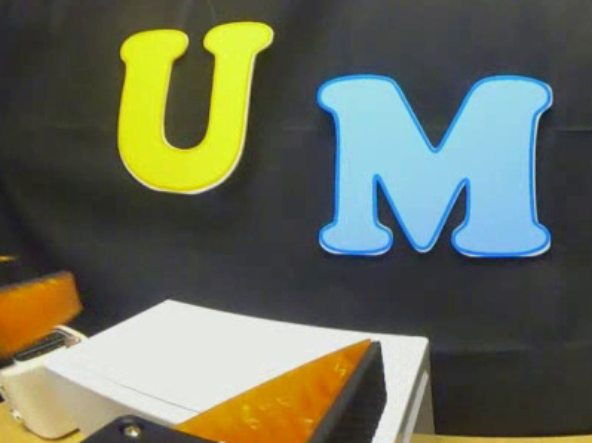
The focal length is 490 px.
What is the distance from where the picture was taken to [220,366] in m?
0.49

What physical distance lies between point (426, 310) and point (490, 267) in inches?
4.55

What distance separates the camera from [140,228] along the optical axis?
31.12 inches

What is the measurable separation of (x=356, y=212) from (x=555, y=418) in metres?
0.47

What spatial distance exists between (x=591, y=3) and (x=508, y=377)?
0.65 metres

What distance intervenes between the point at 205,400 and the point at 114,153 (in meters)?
0.53

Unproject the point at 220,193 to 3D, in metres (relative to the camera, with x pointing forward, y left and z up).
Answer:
(0.726, 0.118, 0.044)

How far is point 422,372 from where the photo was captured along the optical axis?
0.54m

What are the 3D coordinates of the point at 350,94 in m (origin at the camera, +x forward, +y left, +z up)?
(0.643, -0.072, 0.201)

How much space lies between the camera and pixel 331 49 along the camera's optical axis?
2.114 feet

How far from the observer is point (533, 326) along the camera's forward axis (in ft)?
1.97

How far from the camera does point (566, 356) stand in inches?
23.25

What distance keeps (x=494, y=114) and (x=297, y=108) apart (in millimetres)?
282

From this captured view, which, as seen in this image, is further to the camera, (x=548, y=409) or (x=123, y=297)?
(x=123, y=297)

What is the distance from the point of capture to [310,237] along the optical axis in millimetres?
688

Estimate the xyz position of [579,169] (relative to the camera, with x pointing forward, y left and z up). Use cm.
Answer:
(55.2, -37.8, 7.4)

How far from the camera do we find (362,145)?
64.7 centimetres

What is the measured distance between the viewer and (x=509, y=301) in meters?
0.61

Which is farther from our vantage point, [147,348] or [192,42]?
[192,42]

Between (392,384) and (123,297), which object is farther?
(123,297)
